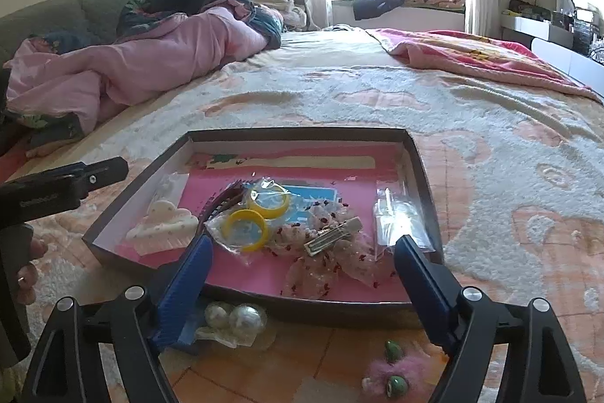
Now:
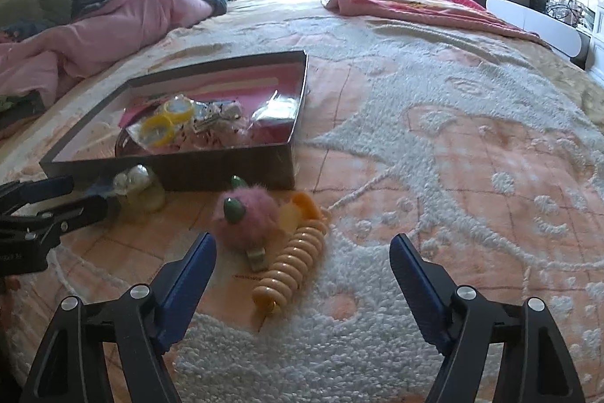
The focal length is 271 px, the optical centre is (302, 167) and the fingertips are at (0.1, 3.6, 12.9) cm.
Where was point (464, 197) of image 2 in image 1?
[565, 323]
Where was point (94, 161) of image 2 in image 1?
[162, 265]
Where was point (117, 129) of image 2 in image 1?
[186, 212]
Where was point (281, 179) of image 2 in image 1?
[419, 323]
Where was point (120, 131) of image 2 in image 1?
[195, 222]
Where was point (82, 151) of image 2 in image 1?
[140, 237]
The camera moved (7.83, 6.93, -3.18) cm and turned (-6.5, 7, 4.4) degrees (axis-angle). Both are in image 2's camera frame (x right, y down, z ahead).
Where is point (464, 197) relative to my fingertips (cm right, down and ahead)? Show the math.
Same point in image 1: (565, 323)
Lens distortion: too large to triangulate
Depth by eye ≈ 17.0 cm
Right of the camera ≈ 11.7 cm
Down from the camera ≈ 2.2 cm
From the fingertips = (right, down, depth) - fingertips = (11.7, 2.2, 17.0) - (0.1, 3.6, 12.9) = (11.6, -1.4, 4.1) cm
Would the fingertips close on that exact spot? no
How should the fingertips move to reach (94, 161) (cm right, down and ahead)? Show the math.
Same point in image 1: (162, 265)
Lens distortion: too large to triangulate
Depth by eye ≈ 18.6 cm
Right of the camera ≈ -18.3 cm
Down from the camera ≈ -0.6 cm
From the fingertips = (right, down, depth) - fingertips = (-18.3, -0.6, 18.6) - (0.1, 3.6, 12.9) = (-18.4, -4.2, 5.7) cm
Would the fingertips close on that exact spot? no
